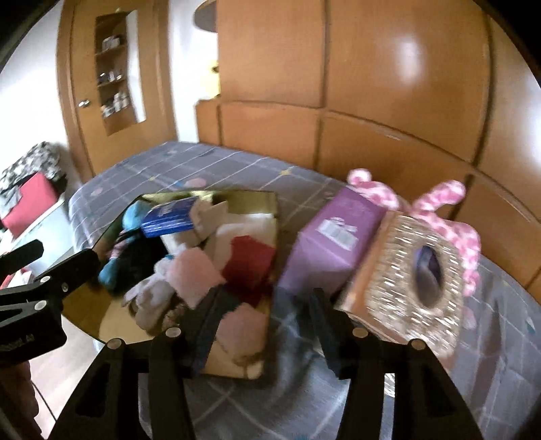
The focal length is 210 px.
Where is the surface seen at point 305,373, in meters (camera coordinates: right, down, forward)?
(0.040, 0.138, 0.172)

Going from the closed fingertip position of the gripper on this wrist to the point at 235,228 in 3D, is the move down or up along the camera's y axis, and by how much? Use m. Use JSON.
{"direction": "up", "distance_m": 0.047}

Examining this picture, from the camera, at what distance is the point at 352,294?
138 millimetres

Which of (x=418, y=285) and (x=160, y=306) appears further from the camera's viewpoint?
(x=160, y=306)

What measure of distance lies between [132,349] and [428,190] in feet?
1.745

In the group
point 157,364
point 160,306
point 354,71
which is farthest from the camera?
point 354,71

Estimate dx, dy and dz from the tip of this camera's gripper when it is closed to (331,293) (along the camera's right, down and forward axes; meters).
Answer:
(0.064, 0.021, 0.066)

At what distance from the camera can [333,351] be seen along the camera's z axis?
7.1cm

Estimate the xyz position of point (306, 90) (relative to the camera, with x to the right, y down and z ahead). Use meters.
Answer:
(0.100, -0.359, 0.414)

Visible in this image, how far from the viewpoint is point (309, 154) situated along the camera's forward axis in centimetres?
52.0

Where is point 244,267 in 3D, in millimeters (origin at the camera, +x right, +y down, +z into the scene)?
(-22, 34, 220)

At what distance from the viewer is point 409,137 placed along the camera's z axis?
1.065ft

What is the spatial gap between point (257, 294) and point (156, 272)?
0.399 ft

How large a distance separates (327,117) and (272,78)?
0.627ft

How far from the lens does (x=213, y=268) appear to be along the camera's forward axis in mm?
203

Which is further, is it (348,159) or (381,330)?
(348,159)

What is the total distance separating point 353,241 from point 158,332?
23.5 centimetres

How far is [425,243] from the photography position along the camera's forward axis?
6.50 inches

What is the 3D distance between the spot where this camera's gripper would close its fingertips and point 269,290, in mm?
107

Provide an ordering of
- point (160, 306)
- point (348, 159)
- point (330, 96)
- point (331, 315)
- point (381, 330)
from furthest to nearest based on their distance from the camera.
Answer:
point (348, 159), point (330, 96), point (160, 306), point (381, 330), point (331, 315)

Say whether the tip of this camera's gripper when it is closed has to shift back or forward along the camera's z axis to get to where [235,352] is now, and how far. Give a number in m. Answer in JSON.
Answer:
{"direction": "forward", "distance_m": 0.038}

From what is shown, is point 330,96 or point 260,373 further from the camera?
point 330,96

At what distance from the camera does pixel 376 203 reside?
23.9 centimetres

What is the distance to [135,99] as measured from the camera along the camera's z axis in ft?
5.465

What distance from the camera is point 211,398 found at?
0.508 ft

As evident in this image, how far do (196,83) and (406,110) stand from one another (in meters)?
1.578

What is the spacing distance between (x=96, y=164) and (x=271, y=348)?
6.155ft
